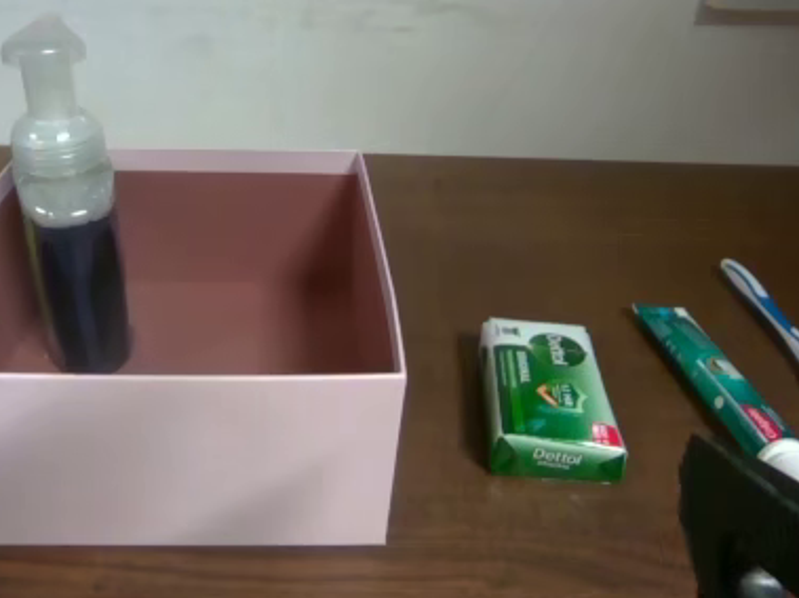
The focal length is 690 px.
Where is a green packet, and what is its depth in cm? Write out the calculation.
Location: (549, 413)
Edges: (488, 400), (608, 400)
Size in pixels = 608 - 488 = 120 px
True size ≈ 5.5 cm
Depth = focal length * true size / size in pixels = 690 * 5.5 / 120 = 31.6 cm
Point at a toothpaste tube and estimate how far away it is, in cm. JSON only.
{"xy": [728, 392], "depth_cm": 33.5}
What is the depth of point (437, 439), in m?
0.330
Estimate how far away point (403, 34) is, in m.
0.577
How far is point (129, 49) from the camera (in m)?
0.583
